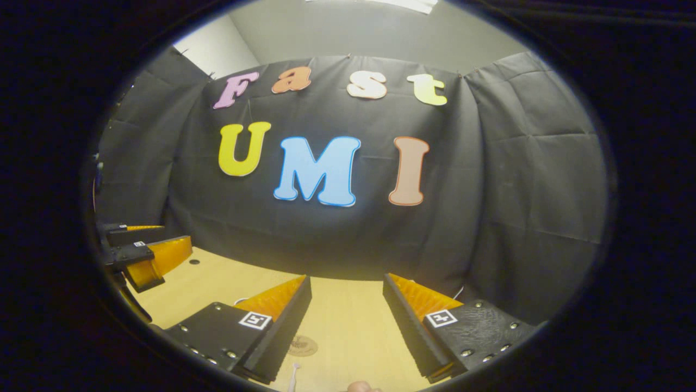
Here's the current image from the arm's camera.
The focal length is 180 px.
Report the point-to-point distance between point 294,96 and point 319,158.
A: 42.5 centimeters
B: 68.2 centimeters
-> A
Which has the larger depth value, point 295,299 or point 319,158?
A: point 295,299
B: point 319,158
-> B
Point 340,190 — depth?
A: 19.2 centimeters
B: 35.5 centimeters
C: 65.7 centimeters
-> C
Find the distance between point 311,93 and the camera.
A: 35.5 centimeters
B: 70.0 centimeters
C: 271.5 centimeters
D: 137.8 centimeters
-> B
